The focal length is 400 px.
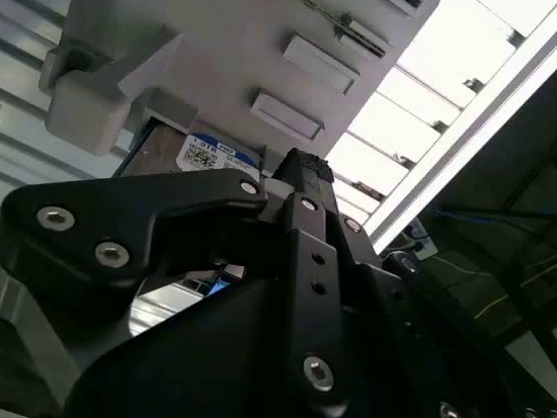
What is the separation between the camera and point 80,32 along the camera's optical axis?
279 mm

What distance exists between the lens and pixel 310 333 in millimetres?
71

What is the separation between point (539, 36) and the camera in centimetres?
28.4

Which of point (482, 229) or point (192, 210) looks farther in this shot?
point (482, 229)

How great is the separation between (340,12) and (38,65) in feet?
0.76

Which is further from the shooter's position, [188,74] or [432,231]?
[432,231]

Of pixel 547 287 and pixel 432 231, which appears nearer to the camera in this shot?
pixel 432 231

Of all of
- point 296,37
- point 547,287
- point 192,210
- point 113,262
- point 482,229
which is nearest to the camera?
point 113,262

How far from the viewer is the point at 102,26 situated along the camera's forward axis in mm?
278

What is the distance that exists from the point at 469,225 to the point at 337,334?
1401mm

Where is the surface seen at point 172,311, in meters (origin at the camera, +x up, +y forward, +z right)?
(-0.114, 0.452, -0.118)

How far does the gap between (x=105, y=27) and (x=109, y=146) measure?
5.60 inches

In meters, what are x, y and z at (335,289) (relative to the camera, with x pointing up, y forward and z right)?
(-0.017, 0.087, 0.012)

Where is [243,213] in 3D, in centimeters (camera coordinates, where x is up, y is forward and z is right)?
(-0.1, 10.6, -0.9)

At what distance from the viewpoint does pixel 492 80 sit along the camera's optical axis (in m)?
0.30

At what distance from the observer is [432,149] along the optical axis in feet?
1.11

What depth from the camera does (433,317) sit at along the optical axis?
10.3 cm

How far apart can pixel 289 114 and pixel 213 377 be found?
262 mm

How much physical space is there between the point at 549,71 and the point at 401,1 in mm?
139

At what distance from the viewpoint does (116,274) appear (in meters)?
0.07

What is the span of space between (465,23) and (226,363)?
30.2 cm

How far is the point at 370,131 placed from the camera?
1.078 feet

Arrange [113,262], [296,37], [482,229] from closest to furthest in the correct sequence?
[113,262]
[296,37]
[482,229]
